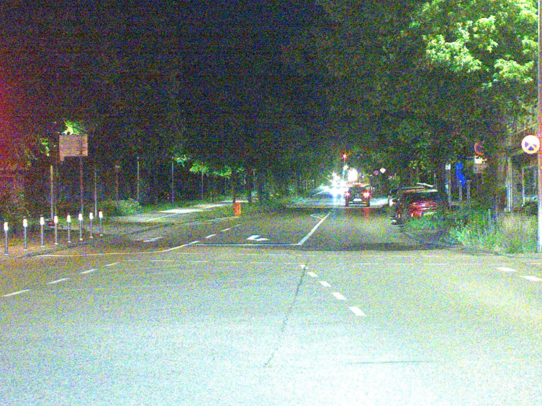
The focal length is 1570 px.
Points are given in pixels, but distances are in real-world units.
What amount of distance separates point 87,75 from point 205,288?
39.2 metres

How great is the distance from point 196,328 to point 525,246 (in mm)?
20737

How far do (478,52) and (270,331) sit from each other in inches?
914

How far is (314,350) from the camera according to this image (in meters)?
14.6

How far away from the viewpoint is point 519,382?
40.7 ft

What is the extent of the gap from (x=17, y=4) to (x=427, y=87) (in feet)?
72.5

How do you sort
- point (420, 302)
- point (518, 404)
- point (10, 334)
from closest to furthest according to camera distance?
1. point (518, 404)
2. point (10, 334)
3. point (420, 302)

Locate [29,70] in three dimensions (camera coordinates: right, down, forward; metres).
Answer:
(-9.49, -5.17, 61.95)

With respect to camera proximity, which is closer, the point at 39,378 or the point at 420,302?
the point at 39,378

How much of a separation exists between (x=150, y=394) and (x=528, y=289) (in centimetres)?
1340

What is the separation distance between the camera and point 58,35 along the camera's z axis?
189ft

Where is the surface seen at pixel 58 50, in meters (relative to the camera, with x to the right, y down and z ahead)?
(-7.83, -5.57, 58.03)

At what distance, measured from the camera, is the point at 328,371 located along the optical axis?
13.0m

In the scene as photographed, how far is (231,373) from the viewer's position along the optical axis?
12.7 m

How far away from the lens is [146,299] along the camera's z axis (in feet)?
70.6

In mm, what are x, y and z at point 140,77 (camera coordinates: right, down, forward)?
(-5621, -5380, 68176)

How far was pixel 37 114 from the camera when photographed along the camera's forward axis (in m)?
58.0

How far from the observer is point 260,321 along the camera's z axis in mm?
17779

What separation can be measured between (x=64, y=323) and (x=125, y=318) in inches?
41.1

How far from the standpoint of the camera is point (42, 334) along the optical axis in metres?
16.1

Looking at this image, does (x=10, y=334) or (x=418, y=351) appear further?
(x=10, y=334)

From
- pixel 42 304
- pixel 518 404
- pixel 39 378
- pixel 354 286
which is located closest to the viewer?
pixel 518 404

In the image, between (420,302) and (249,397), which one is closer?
(249,397)
